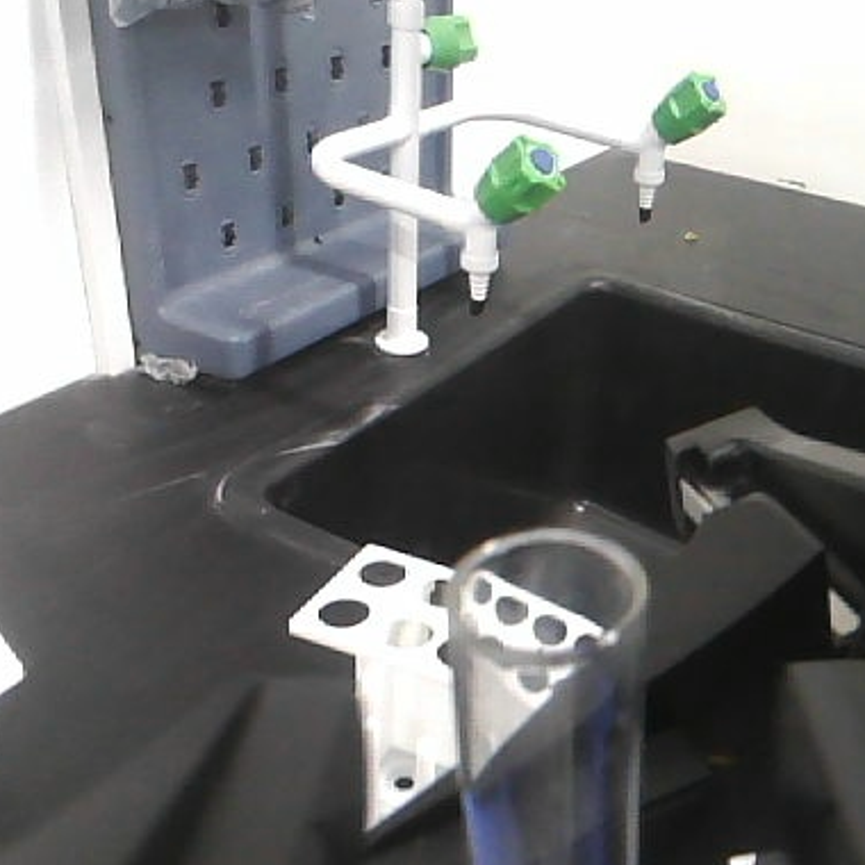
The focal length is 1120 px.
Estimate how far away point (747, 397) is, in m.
1.065
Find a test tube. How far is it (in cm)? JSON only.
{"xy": [545, 604], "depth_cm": 11.8}
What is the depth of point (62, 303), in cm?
82.6
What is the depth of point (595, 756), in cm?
12.0
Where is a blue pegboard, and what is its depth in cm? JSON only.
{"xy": [251, 262], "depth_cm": 94.2}
